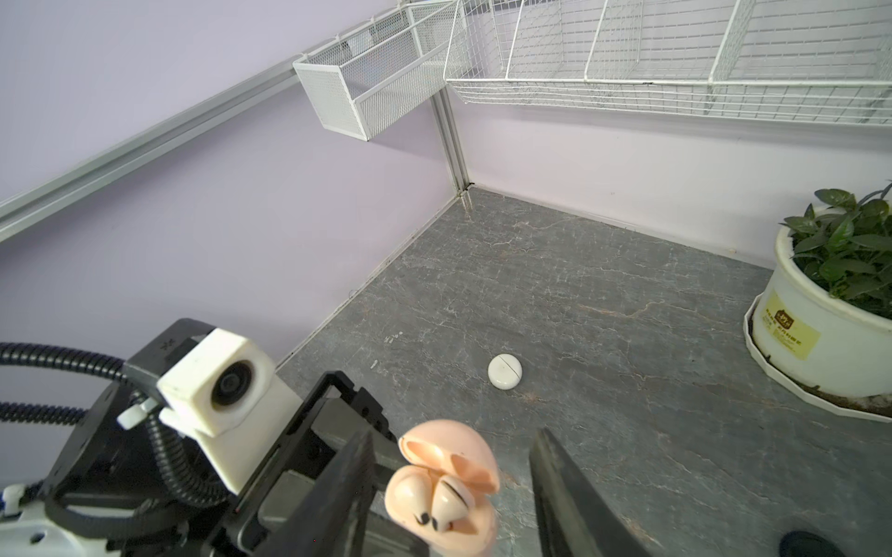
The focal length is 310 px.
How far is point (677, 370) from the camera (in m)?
0.41
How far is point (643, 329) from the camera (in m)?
0.46
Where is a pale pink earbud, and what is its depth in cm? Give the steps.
Position in the image: (453, 497)
Edge pixels: (432, 501), (472, 508)
Apparent size = √((472 − 432)² + (508 − 501)²) = 41 px
Real size ≈ 1.6 cm
Depth = focal length × real size / apparent size = 310 × 1.6 / 41 = 12.1 cm
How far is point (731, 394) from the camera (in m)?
0.38
